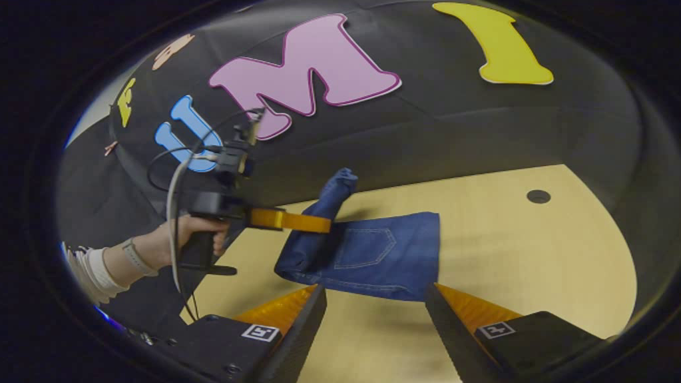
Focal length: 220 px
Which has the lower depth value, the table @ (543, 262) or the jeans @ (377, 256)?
the table
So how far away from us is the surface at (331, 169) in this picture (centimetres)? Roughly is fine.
58 centimetres
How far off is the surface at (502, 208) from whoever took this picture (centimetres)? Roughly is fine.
32 centimetres
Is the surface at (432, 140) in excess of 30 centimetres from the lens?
yes
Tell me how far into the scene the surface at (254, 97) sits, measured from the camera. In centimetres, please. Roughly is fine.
42 centimetres
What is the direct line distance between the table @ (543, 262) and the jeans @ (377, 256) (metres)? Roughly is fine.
0.28 metres
